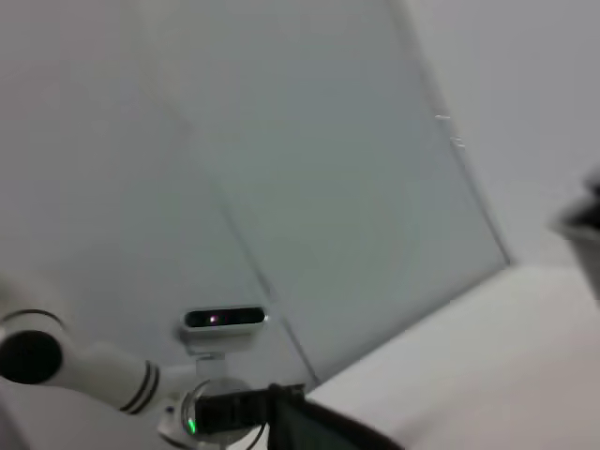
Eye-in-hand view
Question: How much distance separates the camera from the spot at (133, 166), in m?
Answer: Approximately 0.826 m.

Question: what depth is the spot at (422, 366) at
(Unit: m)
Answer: Approximately 0.765 m.

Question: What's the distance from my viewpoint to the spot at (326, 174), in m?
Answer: Approximately 0.902 m.

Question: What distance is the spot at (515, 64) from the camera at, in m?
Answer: Approximately 0.768 m.

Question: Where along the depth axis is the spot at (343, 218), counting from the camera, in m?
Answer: Approximately 0.911 m.

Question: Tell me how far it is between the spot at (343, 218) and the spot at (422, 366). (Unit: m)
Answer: Approximately 0.265 m.

